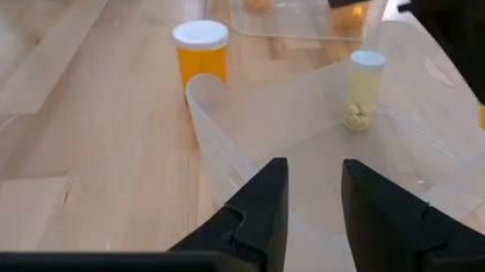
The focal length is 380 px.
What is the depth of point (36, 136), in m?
0.296
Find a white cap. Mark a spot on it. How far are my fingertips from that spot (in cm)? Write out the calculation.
Where the fingertips would meet: at (319, 172), depth ~ 10.9 cm
White cap: at (199, 35), depth ~ 30.9 cm
Forward = object depth - fingertip depth = 30.9 - 10.9 = 20.0 cm
Right of the fingertips ~ -7.8 cm
Down from the fingertips ~ -7.8 cm
Straight-line distance = sqrt(forward**2 + right**2 + down**2) = sqrt(20.0**2 + (-7.8)**2 + (-7.8)**2) = 22.8 cm
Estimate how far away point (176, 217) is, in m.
0.242
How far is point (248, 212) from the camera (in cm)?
7.2
